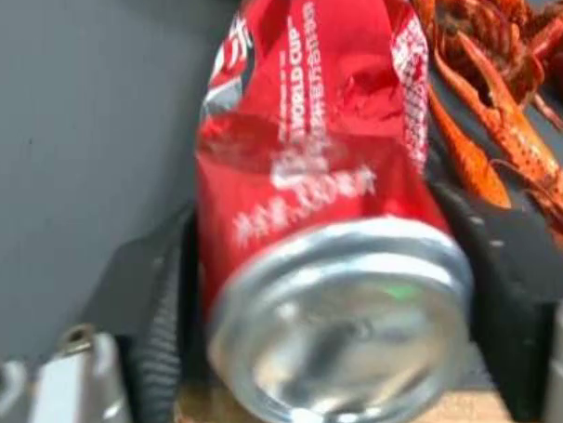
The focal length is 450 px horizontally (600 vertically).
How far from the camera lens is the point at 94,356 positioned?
2.94 inches

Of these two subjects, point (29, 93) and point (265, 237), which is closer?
point (265, 237)

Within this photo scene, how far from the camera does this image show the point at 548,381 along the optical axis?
8.2 centimetres

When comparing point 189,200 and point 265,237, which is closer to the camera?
point 265,237

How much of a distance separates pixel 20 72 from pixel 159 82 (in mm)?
49

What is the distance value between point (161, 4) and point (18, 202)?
4.01 inches

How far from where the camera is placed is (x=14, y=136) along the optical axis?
0.145m

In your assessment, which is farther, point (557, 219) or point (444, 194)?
point (557, 219)

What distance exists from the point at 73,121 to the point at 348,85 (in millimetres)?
96

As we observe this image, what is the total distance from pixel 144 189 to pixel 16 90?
5.8cm

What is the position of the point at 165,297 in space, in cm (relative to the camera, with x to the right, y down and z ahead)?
(-2.3, 1.3, 9.0)

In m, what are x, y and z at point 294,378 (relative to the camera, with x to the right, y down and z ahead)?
(0.003, 0.025, 0.092)

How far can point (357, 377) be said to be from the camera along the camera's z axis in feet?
0.307

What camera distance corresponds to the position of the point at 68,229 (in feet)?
0.431

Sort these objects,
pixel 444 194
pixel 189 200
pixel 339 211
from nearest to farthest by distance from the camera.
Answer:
pixel 339 211 → pixel 444 194 → pixel 189 200

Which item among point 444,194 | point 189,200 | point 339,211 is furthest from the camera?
point 189,200

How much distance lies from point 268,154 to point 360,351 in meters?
0.036

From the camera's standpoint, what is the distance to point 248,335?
8.6cm

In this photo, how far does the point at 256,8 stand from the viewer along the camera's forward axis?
0.142m

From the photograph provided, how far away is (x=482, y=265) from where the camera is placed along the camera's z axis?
0.092 meters

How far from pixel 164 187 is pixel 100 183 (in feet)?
0.065

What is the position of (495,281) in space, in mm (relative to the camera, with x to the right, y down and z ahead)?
(41, 10, 88)

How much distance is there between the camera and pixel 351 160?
9.2 cm
